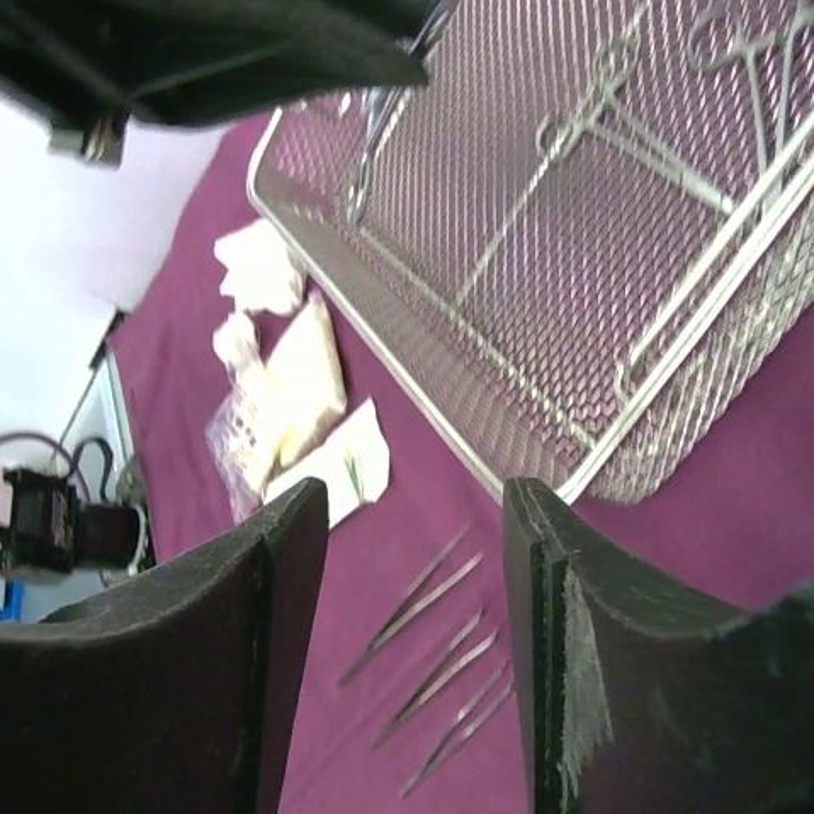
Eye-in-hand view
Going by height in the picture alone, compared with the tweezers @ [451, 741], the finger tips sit higher.
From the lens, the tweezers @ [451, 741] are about 326 millimeters away.
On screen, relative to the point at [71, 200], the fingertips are lower.
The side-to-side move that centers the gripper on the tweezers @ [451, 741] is 9 millimeters right.
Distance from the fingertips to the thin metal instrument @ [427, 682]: 228 millimeters.
